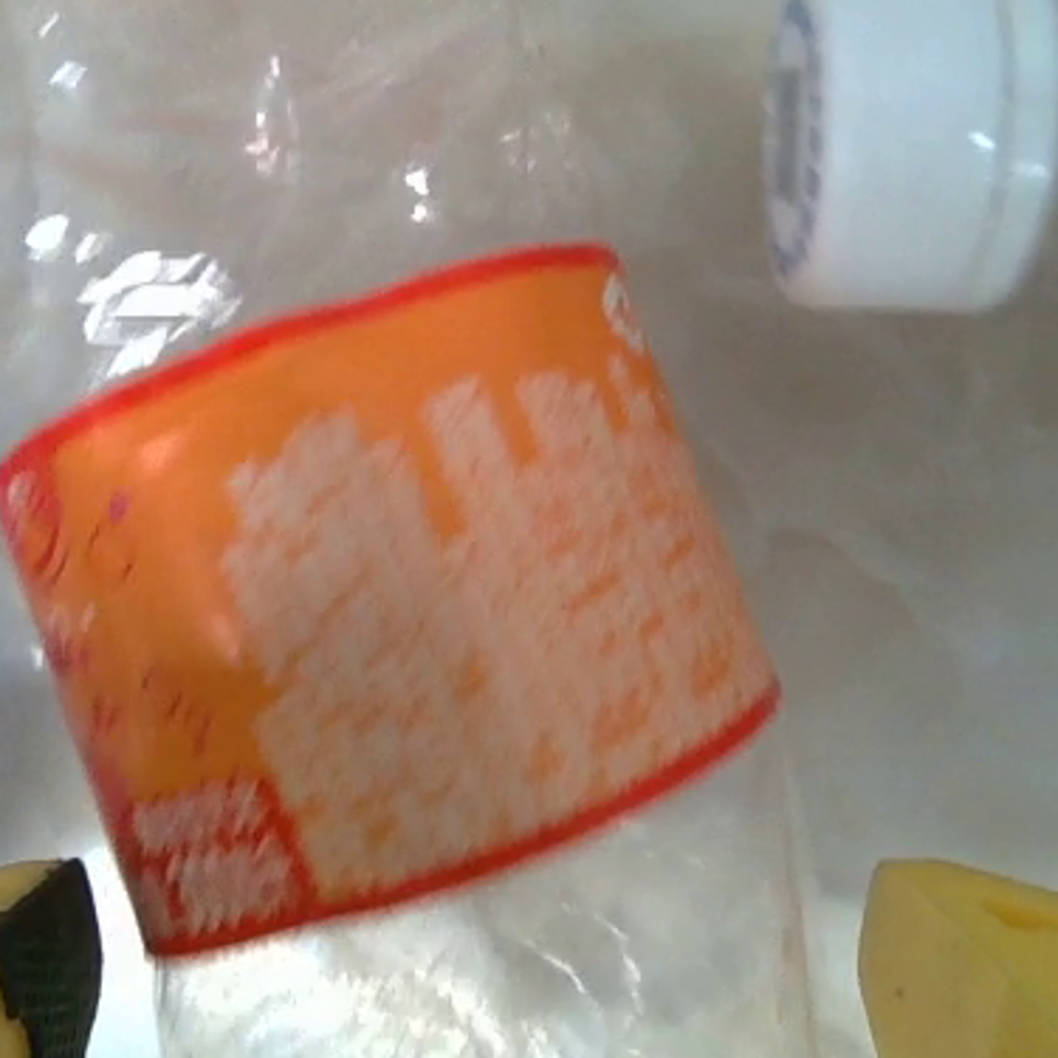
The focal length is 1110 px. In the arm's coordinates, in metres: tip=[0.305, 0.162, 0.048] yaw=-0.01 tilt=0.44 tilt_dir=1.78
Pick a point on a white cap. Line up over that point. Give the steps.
White cap: pixel (918, 97)
Where the gripper would land: (479, 916)
Error right in the image: about 0.033 m
Error up in the image: about 0.065 m
Image right, in the arm's axes = (cos(yaw), sin(yaw)) = (cos(-0.01), sin(-0.01)) = (1.000, -0.010)
Image up, in the arm's axes = (-sin(yaw), cos(yaw)) = (0.010, 1.000)
Move = error right * image right + error up * image up = 0.033 * (1.000, -0.010) + 0.065 * (0.010, 1.000) = (0.034, 0.065) m
Goal = tip + move = (0.305, 0.162) + (0.034, 0.065) = (0.339, 0.227) m
Distance to move = sqrt(0.034^2 + 0.065^2) = 0.073 m
Lined up before moving (within 0.02 m)? 0.073 >= 0.02, so no
